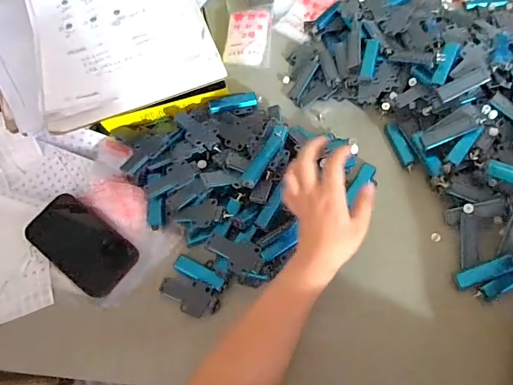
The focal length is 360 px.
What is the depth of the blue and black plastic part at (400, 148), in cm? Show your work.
Opposite edges: (389, 123), (411, 166)
Actual size across the view ≈ 7.1 cm
Size in the image = √((411 − 389)² + (166 − 123)²) = 48 px
Depth = focal length × actual size ÷ size in the image = 360 × 7.1 ÷ 48 = 53.2 cm
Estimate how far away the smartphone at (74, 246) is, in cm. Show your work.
Opposite edges: (42, 210), (121, 280)
Actual size across the view ≈ 14.5 cm
Size in the image = √((121 − 42)² + (280 − 210)²) = 106 px
Depth = focal length × actual size ÷ size in the image = 360 × 14.5 ÷ 106 = 49.2 cm
